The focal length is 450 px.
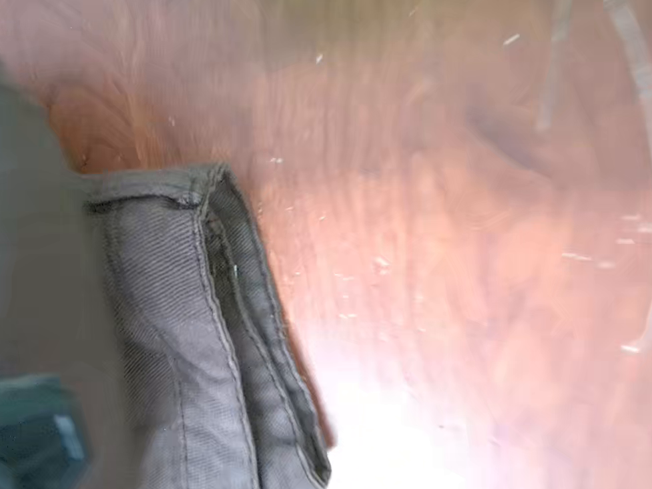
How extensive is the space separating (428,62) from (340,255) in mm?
74

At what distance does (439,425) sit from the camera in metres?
0.185

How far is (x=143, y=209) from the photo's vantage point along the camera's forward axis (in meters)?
0.182

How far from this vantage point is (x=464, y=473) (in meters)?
0.185

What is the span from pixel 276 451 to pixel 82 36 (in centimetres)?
19.6

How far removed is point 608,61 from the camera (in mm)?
172

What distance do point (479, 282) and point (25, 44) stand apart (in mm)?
226

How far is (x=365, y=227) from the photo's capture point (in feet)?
0.607

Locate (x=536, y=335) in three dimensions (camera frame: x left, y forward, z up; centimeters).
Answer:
(-7.7, 17.9, -3.3)

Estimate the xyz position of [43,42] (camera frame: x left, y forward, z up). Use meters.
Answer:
(0.133, 0.202, 0.088)

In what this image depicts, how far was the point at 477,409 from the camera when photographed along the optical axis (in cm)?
18.3

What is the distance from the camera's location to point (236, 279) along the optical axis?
190 millimetres

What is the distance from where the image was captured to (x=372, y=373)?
0.615 feet

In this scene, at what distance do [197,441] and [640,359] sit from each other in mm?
177

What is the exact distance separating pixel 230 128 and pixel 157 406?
12.2cm

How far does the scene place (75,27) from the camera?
0.200 meters

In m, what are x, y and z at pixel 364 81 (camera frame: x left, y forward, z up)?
(-0.013, 0.183, 0.058)

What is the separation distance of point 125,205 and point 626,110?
0.187m
